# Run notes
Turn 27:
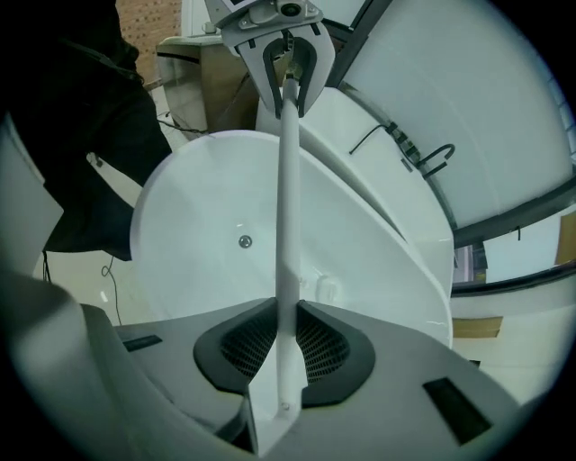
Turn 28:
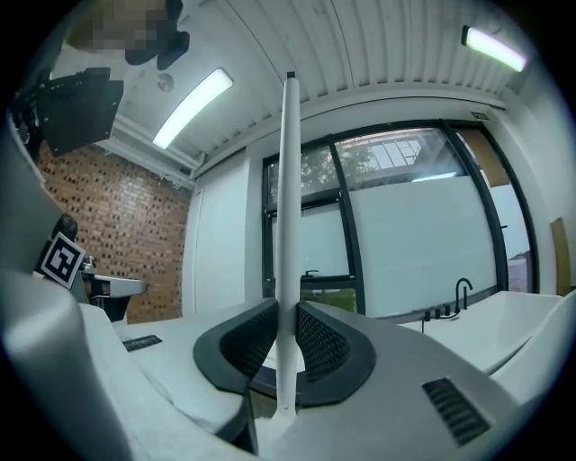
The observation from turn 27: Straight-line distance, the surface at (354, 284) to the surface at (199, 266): 88.1 cm.
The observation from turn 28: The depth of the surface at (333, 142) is 166.9 cm.
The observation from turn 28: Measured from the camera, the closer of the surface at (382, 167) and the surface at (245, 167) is the surface at (382, 167).
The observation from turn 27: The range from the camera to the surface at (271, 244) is 83.0 cm.
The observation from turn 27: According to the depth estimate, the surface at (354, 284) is 70.2 cm from the camera.
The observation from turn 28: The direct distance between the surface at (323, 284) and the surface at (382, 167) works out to 153.8 cm.
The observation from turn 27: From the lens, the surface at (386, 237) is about 43.1 cm away.
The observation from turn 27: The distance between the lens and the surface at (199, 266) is 67.5 cm.
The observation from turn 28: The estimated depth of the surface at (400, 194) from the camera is 123.2 cm.
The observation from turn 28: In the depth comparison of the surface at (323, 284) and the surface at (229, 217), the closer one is the surface at (323, 284).
